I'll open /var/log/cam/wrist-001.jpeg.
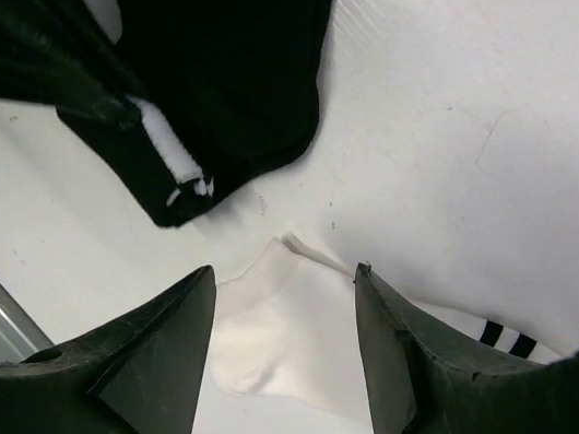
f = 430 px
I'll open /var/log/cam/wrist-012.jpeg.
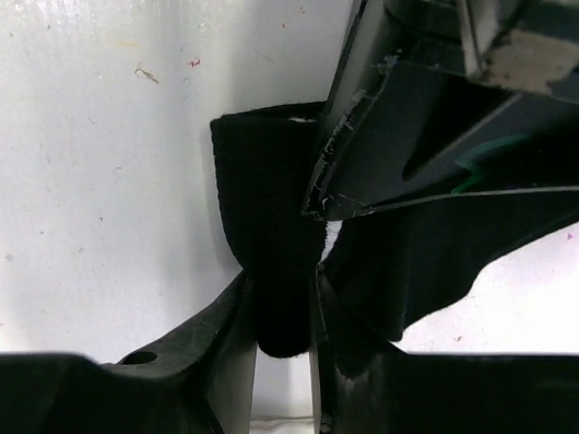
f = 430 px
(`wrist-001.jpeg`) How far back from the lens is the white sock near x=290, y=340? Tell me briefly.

Estimated at 22 cm.

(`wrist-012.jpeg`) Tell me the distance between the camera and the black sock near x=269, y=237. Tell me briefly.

13 cm or so.

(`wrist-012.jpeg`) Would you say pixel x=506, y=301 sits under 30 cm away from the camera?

Yes.

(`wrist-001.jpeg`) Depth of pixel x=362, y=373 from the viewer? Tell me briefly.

Somewhere near 21 cm.

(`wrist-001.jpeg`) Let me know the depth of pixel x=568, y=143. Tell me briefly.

Close to 15 cm.

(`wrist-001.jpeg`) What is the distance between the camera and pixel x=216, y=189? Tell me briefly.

Estimated at 20 cm.

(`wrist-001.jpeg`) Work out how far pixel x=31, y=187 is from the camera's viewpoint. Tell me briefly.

25 cm from the camera.

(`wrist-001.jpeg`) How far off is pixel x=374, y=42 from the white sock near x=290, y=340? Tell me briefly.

I get 14 cm.

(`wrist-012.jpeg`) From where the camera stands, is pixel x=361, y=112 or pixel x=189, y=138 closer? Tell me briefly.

Pixel x=361, y=112 is nearer the lens.

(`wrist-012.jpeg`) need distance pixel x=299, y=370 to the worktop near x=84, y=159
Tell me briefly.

I'd say 12 cm.

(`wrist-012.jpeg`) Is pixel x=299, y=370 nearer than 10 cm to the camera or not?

No.

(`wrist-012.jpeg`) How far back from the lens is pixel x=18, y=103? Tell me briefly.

12 cm.

